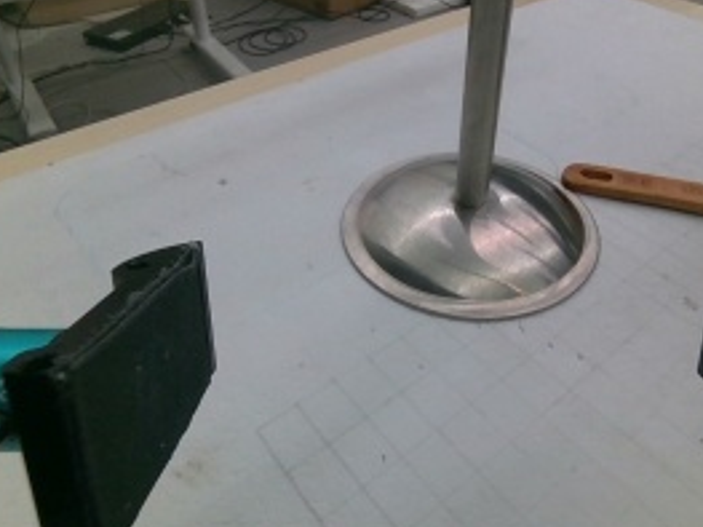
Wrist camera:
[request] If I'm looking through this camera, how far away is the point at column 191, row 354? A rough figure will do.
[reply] ~0.09 m.
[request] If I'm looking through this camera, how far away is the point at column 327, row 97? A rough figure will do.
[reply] ~0.47 m.
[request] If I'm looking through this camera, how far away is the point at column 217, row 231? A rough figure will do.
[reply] ~0.35 m.
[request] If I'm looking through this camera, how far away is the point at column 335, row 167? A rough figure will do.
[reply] ~0.39 m.
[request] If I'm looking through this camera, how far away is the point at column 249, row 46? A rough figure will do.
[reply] ~2.08 m.
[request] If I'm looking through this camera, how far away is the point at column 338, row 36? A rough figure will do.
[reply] ~2.14 m.
